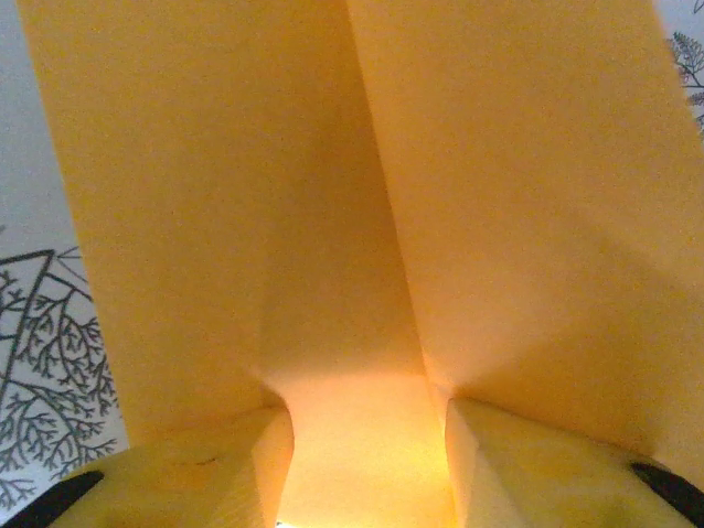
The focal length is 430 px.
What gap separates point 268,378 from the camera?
8.4 cm

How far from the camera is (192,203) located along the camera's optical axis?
0.068m

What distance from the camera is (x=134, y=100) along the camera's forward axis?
0.198 feet

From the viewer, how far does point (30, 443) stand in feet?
0.236

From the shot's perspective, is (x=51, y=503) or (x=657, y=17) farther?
(x=657, y=17)

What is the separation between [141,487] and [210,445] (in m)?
0.013

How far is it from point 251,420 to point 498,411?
0.047m

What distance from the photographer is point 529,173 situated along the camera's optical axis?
79 millimetres

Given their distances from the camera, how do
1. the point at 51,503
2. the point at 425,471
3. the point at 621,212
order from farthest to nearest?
the point at 425,471 > the point at 621,212 > the point at 51,503

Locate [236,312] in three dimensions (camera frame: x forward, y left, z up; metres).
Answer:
(0.077, 0.021, -0.009)

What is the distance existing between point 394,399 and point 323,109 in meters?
0.062

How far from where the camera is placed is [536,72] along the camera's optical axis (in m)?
0.074

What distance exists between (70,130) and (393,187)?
51 millimetres

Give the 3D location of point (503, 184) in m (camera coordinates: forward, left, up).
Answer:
(0.079, -0.028, 0.015)

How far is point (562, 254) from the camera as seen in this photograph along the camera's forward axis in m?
0.082

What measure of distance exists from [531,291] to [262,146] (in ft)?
0.189

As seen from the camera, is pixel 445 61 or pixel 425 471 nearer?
pixel 445 61

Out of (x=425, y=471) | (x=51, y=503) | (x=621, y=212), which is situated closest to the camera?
(x=51, y=503)

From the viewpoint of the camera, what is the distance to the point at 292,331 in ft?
0.269

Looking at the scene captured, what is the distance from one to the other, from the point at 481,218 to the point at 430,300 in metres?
0.020

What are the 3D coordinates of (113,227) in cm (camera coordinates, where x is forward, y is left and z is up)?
(6.5, 3.6, 0.6)

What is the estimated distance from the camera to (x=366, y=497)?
0.100 metres
